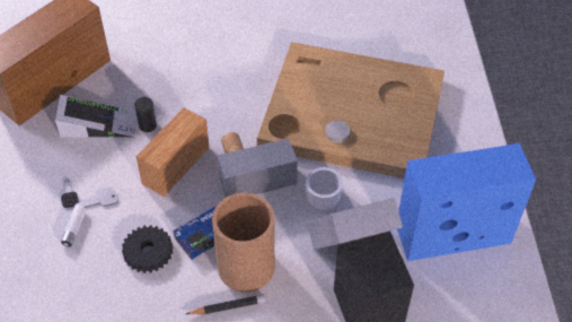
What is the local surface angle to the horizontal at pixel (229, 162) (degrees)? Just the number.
0
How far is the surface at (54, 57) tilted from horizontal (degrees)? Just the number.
90
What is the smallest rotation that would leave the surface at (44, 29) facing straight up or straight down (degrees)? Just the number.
0
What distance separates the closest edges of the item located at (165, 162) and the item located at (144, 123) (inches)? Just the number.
1.6
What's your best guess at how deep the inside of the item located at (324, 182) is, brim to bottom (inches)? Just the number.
1.0
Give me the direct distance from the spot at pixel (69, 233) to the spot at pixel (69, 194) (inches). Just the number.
2.5
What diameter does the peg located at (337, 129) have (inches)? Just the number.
1.2
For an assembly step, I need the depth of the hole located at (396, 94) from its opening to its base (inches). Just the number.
0.2
